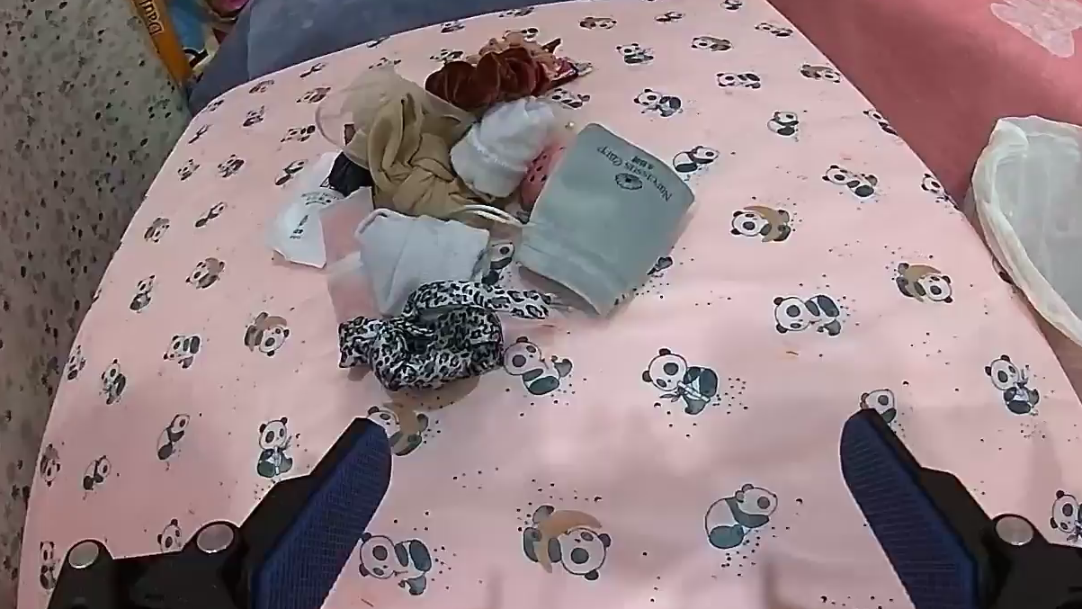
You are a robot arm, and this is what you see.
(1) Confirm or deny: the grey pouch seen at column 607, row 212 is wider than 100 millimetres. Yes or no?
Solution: no
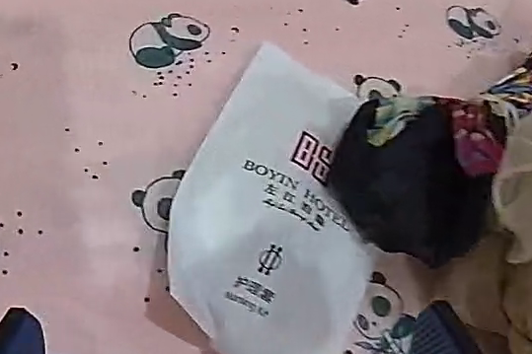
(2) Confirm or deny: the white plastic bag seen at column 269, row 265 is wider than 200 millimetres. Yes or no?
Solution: no
